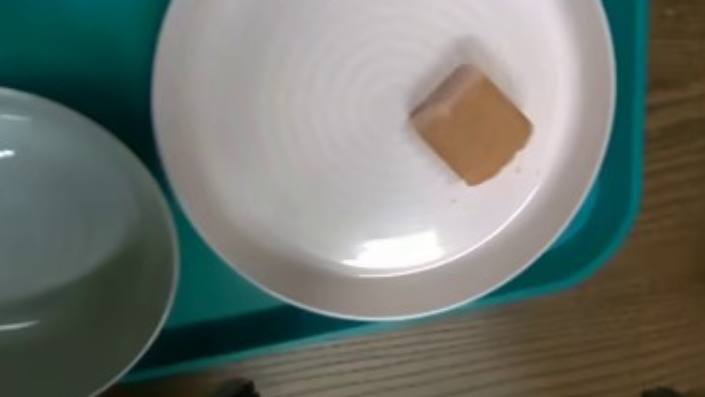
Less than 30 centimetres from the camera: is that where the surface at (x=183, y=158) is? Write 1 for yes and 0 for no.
1
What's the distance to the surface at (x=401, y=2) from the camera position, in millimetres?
248 millimetres.
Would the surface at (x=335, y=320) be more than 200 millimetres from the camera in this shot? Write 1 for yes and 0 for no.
1
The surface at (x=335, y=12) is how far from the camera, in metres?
0.25 metres.
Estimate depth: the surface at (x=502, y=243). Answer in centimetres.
28 centimetres.
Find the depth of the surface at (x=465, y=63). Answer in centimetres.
26 centimetres.
